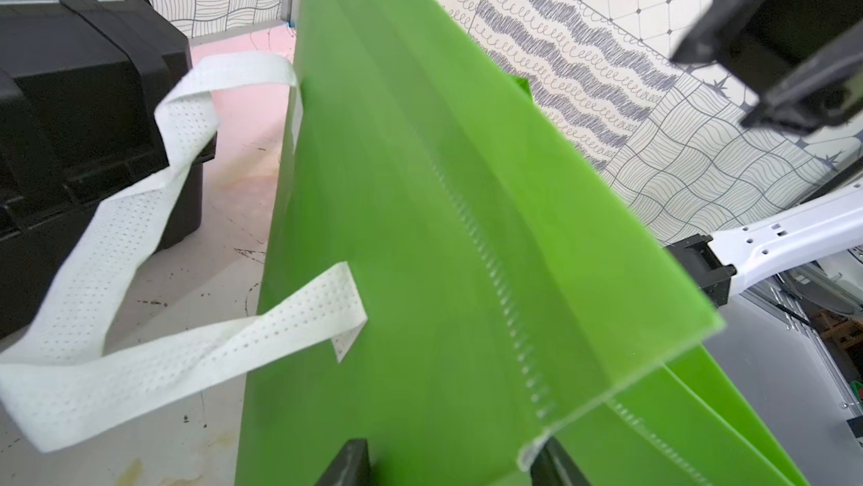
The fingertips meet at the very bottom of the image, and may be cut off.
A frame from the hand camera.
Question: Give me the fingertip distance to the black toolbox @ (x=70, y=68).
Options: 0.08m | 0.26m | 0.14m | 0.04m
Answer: 0.26m

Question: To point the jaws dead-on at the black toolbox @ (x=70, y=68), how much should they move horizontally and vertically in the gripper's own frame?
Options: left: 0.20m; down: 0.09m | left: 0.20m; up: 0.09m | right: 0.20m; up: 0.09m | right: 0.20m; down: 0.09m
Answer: left: 0.20m; up: 0.09m

